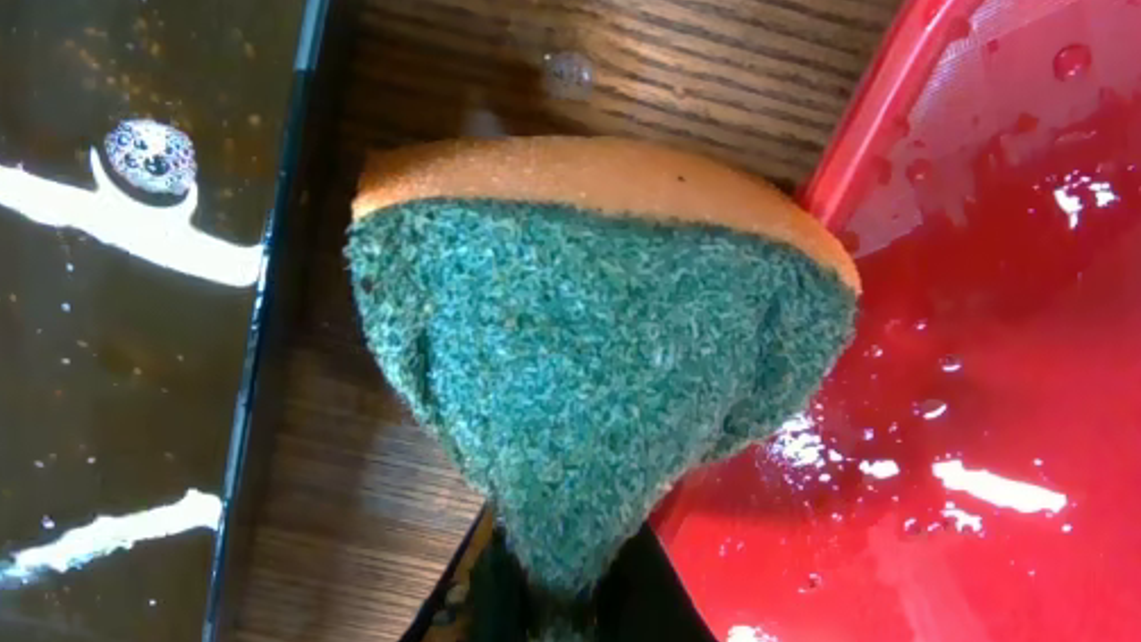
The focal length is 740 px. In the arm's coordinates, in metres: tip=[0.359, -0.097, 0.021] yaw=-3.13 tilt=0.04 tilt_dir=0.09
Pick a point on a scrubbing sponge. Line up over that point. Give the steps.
Scrubbing sponge: pixel (606, 291)
Spot straight below the gripper: (568, 386)
Error right in the image ≈ 0.004 m
Error up in the image ≈ 0.038 m
Image right, in the arm's axes = (cos(yaw), sin(yaw)) = (cos(-3.13), sin(-3.13)) = (-1.000, -0.012)
Image up, in the arm's axes = (-sin(yaw), cos(yaw)) = (0.012, -1.000)
Move = error right * image right + error up * image up = 0.004 * (-1.000, -0.012) + 0.038 * (0.012, -1.000) = (-0.004, -0.038) m
New position = tip + move = (0.359, -0.097) + (-0.004, -0.038) = (0.355, -0.135) m
Length of the move = sqrt((-0.004)^2 + (-0.038)^2) = 0.038 m
Lined up to begin with (within 0.02 m)? 0.038 >= 0.02, so no
